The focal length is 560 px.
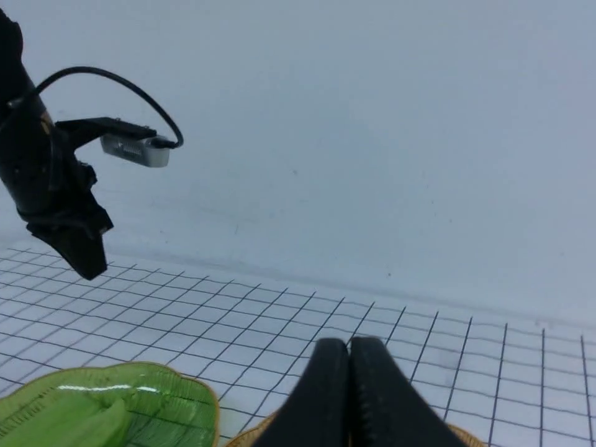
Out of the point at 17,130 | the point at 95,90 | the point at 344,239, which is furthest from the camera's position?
the point at 95,90

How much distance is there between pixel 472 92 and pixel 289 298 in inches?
15.71

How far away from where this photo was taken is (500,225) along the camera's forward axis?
29.70 inches

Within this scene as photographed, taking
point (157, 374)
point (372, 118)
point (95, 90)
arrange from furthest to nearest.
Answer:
point (95, 90) > point (372, 118) > point (157, 374)

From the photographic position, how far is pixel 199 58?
843 millimetres

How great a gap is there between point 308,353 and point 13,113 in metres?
0.43

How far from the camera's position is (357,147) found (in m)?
0.80

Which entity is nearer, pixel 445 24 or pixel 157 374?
pixel 157 374

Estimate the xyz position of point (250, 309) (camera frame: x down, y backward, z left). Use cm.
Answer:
(12.7, -83.1, 7.0)

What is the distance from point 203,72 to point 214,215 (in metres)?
0.23

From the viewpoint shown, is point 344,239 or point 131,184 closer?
point 344,239

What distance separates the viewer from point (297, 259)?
0.91 meters

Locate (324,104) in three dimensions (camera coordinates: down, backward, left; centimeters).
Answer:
(-16.7, -79.4, -3.7)

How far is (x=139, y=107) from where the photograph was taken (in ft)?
3.00

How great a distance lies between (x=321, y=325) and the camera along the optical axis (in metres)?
0.78

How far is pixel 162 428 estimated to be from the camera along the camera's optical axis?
1.893ft

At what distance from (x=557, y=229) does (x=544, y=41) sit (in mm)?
238

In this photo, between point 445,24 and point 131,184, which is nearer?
point 445,24

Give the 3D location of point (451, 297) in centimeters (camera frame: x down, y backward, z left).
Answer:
(11.0, -82.1, -22.8)

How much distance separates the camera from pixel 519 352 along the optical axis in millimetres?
702

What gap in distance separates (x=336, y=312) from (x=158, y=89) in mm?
438

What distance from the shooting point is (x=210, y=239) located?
96.3cm

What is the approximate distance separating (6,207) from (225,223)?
1.513 feet
